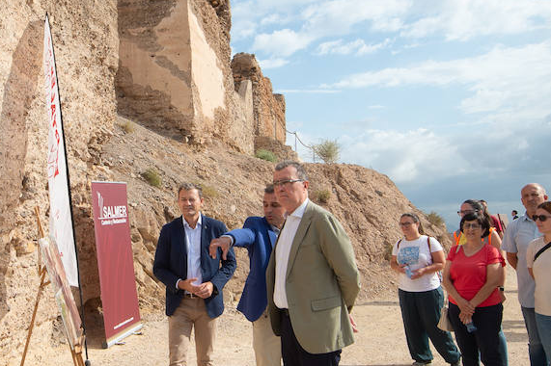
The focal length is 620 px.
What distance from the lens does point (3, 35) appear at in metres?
5.74

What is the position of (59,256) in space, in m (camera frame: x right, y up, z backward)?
(-1.65, -0.56, -4.48)

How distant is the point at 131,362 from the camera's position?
675cm

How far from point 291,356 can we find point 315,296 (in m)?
0.44

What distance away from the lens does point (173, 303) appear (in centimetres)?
458

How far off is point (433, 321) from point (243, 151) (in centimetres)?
1387

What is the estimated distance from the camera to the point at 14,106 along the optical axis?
19.1ft

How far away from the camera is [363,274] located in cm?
1442

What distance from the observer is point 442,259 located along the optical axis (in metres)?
6.54

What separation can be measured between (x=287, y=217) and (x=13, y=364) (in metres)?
3.74

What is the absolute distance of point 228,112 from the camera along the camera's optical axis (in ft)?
61.0

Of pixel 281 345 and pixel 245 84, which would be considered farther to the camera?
pixel 245 84

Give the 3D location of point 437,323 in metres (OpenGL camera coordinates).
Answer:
(1.59, -1.43, -6.72)

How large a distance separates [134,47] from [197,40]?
5.38 feet

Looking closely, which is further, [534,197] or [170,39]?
[170,39]

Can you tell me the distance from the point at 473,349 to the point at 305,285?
2.56 m

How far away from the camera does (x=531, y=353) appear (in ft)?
18.3

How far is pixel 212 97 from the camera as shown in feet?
56.1

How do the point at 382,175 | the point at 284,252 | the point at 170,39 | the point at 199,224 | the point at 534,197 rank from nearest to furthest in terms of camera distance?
the point at 284,252, the point at 199,224, the point at 534,197, the point at 170,39, the point at 382,175

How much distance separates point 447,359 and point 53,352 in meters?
4.29

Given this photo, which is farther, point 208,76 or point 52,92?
point 208,76

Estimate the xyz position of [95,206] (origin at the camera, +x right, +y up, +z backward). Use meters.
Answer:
(-2.27, -0.29, -7.43)

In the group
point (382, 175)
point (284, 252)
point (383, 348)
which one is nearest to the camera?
point (284, 252)
